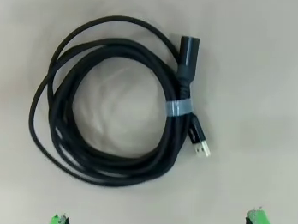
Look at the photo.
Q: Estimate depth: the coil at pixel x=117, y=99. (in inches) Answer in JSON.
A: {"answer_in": 10.2}
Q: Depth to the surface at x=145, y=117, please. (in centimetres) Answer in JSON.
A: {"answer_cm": 25.8}
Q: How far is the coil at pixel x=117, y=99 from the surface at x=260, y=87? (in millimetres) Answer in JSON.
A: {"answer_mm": 118}
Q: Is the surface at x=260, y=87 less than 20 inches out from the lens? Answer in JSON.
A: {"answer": true}
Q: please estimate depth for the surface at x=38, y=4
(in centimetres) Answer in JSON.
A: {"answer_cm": 25.8}
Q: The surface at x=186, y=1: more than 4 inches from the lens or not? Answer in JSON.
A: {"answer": true}
